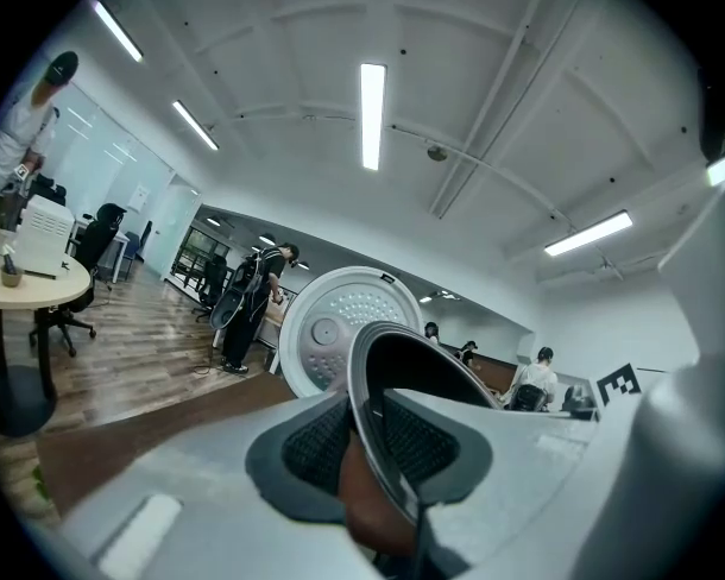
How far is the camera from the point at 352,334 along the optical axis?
0.975ft

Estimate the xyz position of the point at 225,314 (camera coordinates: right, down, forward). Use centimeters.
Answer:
(-141.9, 23.6, 157.6)

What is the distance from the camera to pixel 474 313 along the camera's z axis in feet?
16.43

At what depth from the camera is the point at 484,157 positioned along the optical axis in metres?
1.59

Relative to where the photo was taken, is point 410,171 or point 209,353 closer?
point 209,353

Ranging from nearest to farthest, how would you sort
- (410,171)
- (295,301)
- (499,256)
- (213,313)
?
1. (295,301)
2. (213,313)
3. (410,171)
4. (499,256)

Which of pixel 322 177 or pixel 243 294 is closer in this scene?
pixel 243 294

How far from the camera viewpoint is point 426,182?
8.526 feet

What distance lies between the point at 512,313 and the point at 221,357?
181.72 inches

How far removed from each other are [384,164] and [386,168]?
7.7 cm

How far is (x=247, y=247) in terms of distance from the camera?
5.20 m

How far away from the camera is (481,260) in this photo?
292.8 cm

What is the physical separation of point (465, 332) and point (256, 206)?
651.9 centimetres

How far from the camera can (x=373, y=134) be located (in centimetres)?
147.6

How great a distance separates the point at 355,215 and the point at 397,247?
0.95 meters

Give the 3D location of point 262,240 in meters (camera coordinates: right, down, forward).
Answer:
(-3.145, -1.582, 5.138)

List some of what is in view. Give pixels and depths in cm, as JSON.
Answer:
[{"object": "lid", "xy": [326, 336], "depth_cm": 27.0}]

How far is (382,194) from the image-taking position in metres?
3.14
